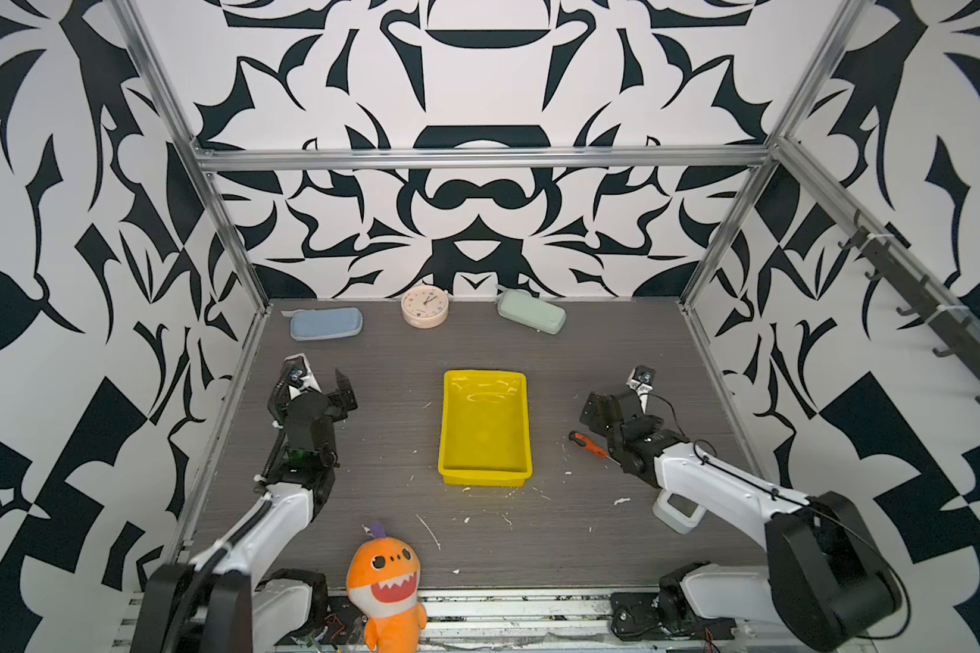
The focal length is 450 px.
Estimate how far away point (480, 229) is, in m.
1.114
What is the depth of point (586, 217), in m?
1.096
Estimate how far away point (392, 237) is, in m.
1.120
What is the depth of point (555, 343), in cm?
115.4
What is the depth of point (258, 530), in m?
0.514
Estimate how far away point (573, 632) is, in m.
0.743
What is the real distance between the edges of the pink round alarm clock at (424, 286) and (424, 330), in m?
0.131
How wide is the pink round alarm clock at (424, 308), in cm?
13.1
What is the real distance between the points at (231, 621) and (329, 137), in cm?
87.0
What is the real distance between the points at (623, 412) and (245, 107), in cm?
89.7
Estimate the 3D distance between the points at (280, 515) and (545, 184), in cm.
85.6
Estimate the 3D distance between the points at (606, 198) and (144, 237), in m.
0.965
